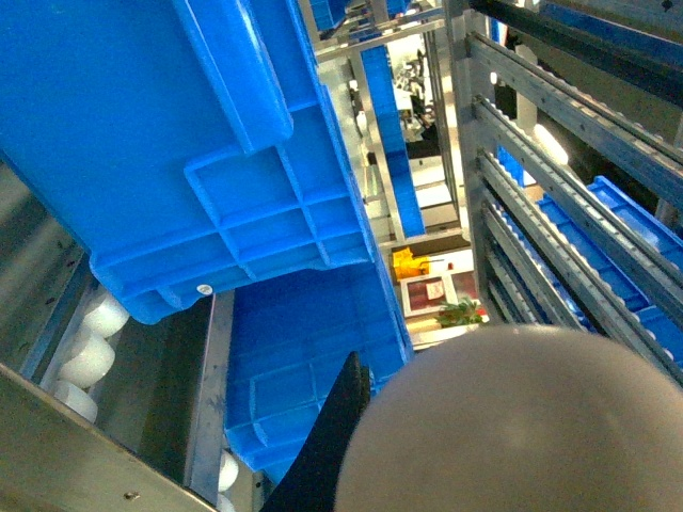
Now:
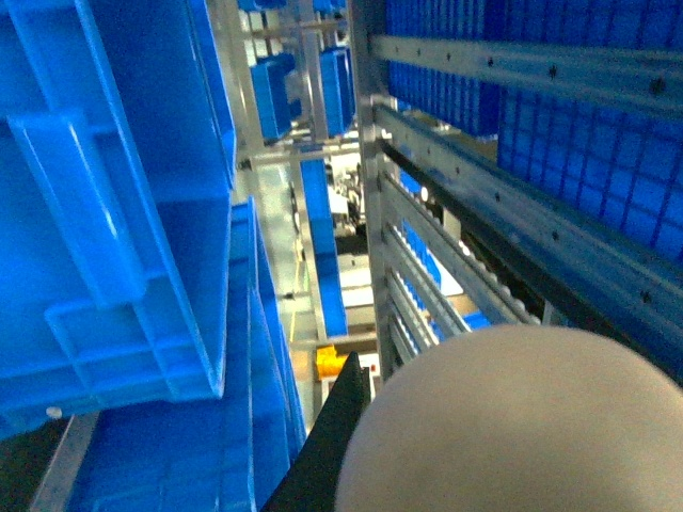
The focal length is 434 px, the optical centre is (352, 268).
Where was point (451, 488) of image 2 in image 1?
out of view
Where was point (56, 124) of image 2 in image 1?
out of view
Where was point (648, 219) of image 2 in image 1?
out of view
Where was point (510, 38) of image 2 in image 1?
out of view
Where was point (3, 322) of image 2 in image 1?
[145, 187]
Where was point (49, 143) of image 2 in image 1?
out of view
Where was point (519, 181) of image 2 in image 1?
out of view
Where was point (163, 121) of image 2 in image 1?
out of view
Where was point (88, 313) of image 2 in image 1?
[229, 166]
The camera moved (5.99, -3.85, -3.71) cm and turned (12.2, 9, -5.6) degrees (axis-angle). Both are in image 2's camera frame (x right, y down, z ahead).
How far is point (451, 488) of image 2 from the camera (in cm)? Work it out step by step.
Match in image 1: out of view, so can't triangulate
Estimated depth ≈ 6.6 cm
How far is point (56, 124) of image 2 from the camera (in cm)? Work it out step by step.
Match in image 1: out of view, so can't triangulate
Estimated depth ≈ 18.7 cm
